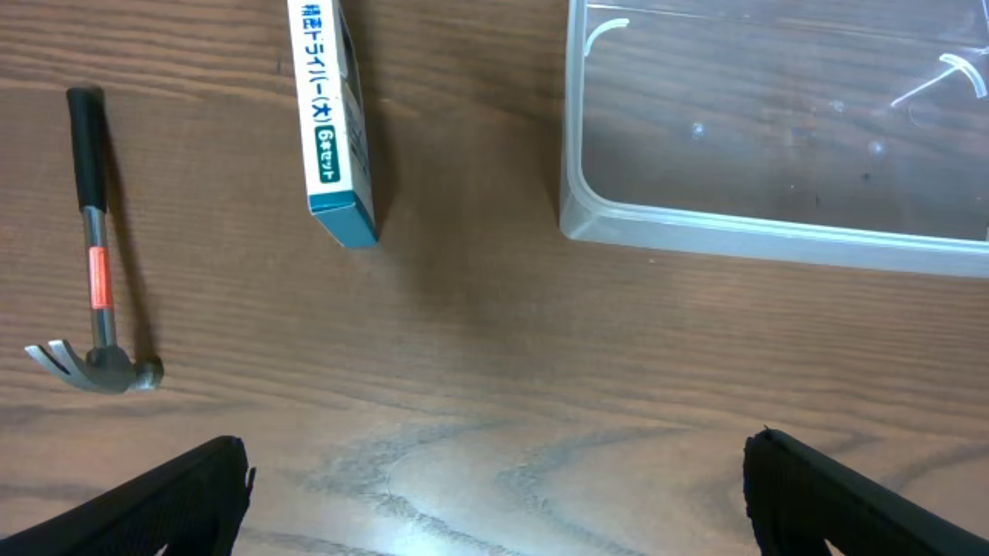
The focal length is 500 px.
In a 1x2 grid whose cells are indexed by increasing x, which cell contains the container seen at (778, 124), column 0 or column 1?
column 1
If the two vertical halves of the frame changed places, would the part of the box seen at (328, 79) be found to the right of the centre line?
yes
